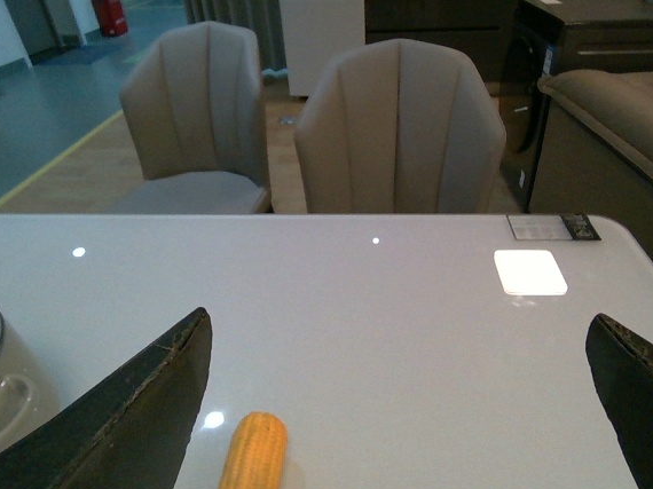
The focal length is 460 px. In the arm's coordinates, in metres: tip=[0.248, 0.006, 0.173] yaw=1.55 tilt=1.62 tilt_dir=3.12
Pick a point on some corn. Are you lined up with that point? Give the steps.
Corn: pixel (254, 459)
Spot straight below the gripper: below the picture
Error right in the picture ≈ -0.107 m
Error up in the picture ≈ 0.170 m
Picture right, in the arm's axes = (cos(yaw), sin(yaw)) = (cos(1.55), sin(1.55)) = (0.021, 1.000)
Picture up, in the arm's axes = (-sin(yaw), cos(yaw)) = (-1.000, 0.021)
Move = error right · picture right + error up · picture up = -0.107 · (0.021, 1.000) + 0.170 · (-1.000, 0.021) = (-0.172, -0.103) m
New position = tip + move = (0.248, 0.006) + (-0.172, -0.103) = (0.076, -0.097) m
Distance to move = √((-0.172)² + (-0.103)²) = 0.200 m
Lined up (within 0.02 m)? 0.200 ≥ 0.02, so no
